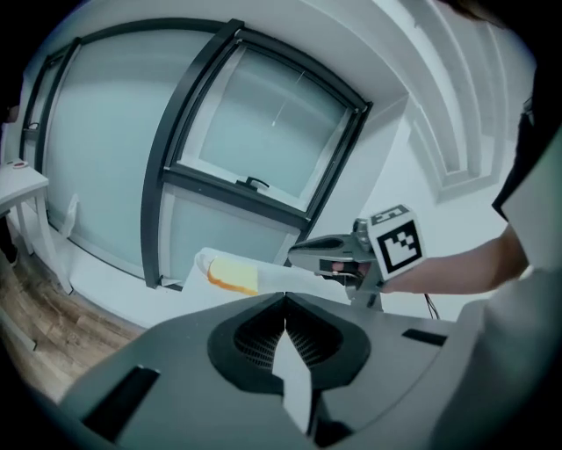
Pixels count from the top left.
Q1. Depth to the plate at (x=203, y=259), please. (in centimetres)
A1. Approximately 35 centimetres.

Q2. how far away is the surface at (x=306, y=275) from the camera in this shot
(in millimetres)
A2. Looks like 536 millimetres.

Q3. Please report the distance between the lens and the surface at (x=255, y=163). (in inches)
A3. The depth is 26 inches.

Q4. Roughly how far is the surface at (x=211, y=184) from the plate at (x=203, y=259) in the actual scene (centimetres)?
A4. Close to 40 centimetres.

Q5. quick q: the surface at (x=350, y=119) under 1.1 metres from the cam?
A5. Yes

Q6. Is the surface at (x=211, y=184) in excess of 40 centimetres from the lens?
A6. Yes

